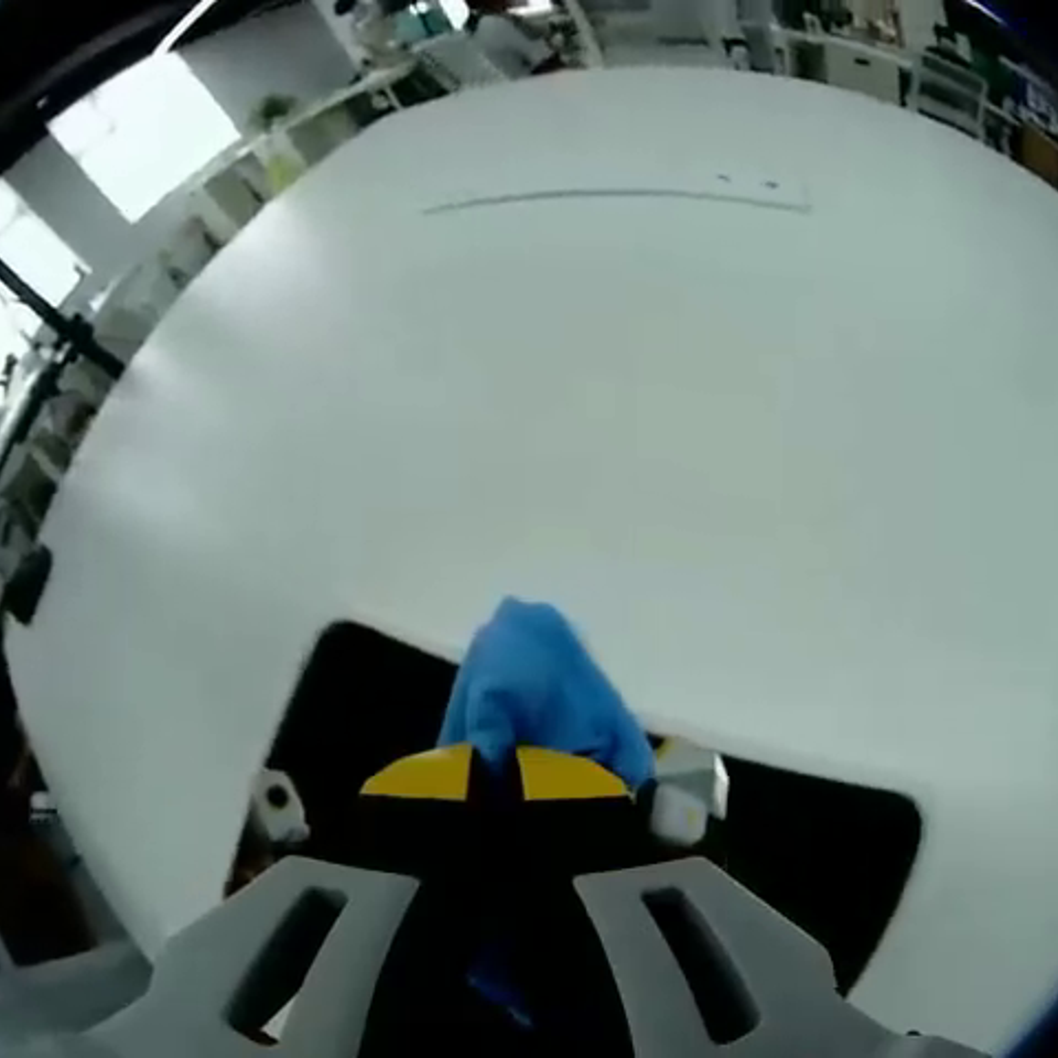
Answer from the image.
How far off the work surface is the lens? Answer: The camera is 15.0 cm above the work surface.
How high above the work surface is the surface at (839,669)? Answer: The surface at (839,669) is 0.0 cm above the work surface.
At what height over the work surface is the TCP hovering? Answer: To bring its tips level with the work surface, the hand must descend 1.6 cm.
